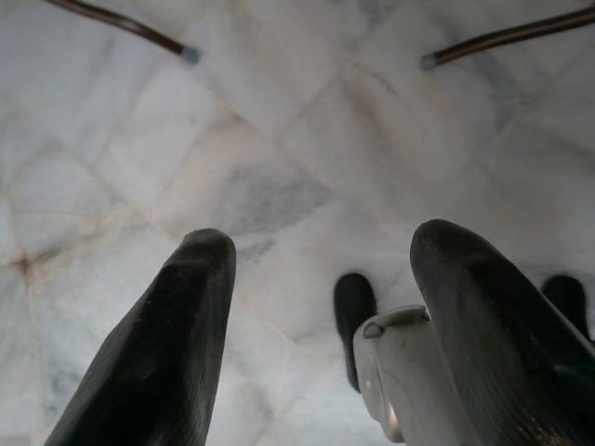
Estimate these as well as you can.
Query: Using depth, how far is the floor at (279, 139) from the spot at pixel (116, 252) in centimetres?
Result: 35.8
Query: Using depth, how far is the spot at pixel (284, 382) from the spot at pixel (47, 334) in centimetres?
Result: 44.2
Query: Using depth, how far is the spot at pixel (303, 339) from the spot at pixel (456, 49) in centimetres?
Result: 54.1
